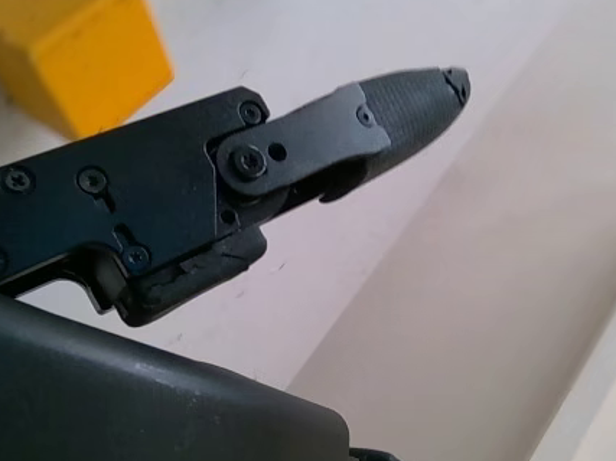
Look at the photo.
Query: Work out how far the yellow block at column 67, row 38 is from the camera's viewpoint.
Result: Approximately 19.7 cm.
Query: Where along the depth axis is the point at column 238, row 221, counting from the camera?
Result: Approximately 9.2 cm.
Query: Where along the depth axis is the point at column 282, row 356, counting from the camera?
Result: Approximately 51.6 cm.
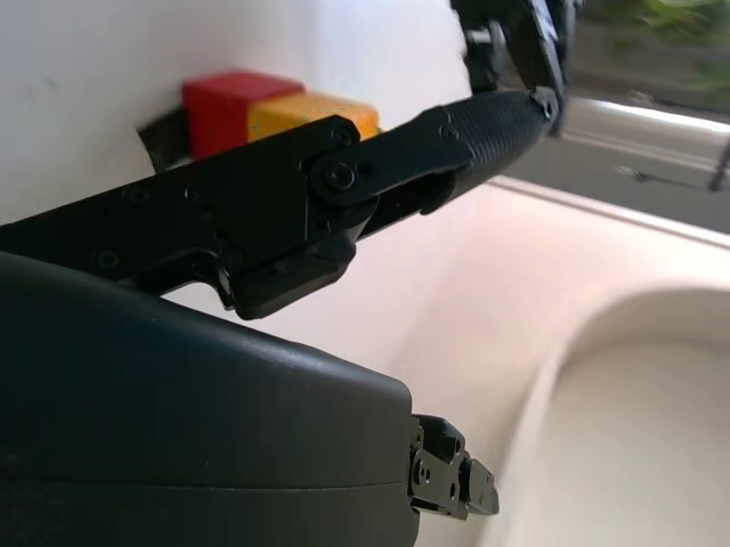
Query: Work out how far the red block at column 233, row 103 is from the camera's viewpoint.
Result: Approximately 21.3 cm.
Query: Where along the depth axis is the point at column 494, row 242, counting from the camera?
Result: Approximately 100.0 cm.
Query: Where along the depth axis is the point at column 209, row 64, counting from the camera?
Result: Approximately 22.8 cm.
